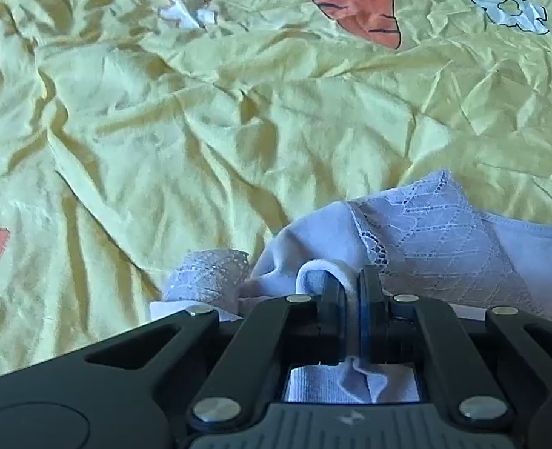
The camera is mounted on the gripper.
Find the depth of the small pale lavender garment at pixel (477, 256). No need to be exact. 20 cm
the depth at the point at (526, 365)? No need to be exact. 7 cm
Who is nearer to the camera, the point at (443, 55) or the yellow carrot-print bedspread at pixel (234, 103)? The yellow carrot-print bedspread at pixel (234, 103)
